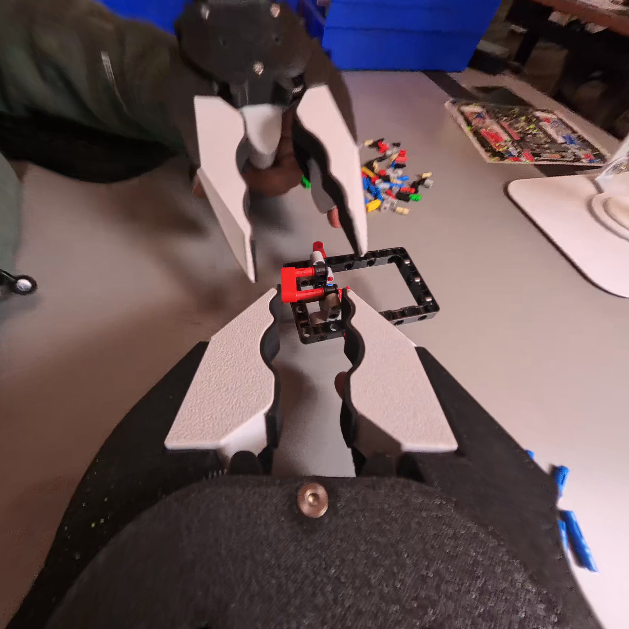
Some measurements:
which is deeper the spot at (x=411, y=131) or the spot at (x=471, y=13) The spot at (x=471, y=13) is further.
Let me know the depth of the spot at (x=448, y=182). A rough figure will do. Estimated at 12in.
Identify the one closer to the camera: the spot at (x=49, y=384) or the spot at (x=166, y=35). The spot at (x=49, y=384) sits closer.
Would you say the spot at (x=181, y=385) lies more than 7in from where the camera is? no
